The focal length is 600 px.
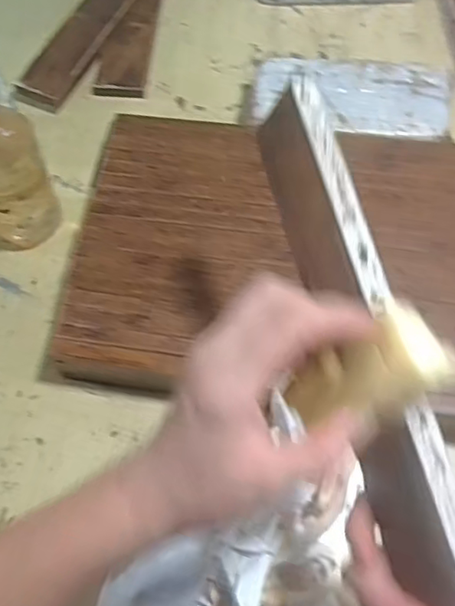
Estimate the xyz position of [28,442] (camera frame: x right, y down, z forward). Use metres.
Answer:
(-0.176, 0.121, 0.531)

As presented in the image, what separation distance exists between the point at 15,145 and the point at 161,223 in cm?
14.6

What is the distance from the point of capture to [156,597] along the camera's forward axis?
44.8 cm

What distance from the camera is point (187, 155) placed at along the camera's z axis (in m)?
0.592

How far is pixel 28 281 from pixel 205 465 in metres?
0.380

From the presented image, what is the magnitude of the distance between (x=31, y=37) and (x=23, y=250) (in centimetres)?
32.2

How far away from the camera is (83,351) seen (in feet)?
1.639

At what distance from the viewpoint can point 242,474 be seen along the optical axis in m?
0.277

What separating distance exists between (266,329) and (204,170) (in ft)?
1.122

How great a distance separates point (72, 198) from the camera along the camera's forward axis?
0.635m

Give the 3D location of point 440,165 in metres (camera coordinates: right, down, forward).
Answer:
(0.206, -0.136, 0.591)

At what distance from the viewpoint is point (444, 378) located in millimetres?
270

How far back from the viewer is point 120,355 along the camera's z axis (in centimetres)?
51.1

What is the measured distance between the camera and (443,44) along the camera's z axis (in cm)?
72.8

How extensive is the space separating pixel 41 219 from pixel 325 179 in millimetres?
350

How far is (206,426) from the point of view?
0.275 metres

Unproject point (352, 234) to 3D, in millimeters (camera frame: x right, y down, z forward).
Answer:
(65, -37, 316)

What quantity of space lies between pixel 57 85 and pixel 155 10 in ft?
0.569
